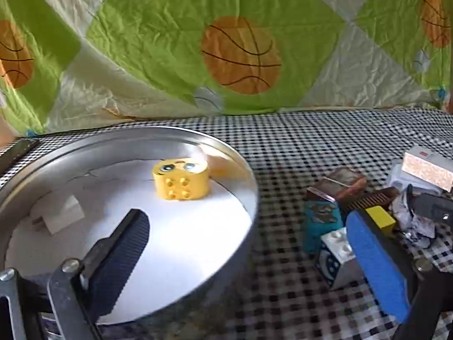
Query: the yellow toy brick, width
Tell me briefly.
Result: 2.5 inches wide.
Query: What is the Euclidean distance between the white block at (x=61, y=212) and the yellow toy brick at (x=181, y=179)? Tell me briefly.
Result: Roughly 5.5 inches in a straight line.
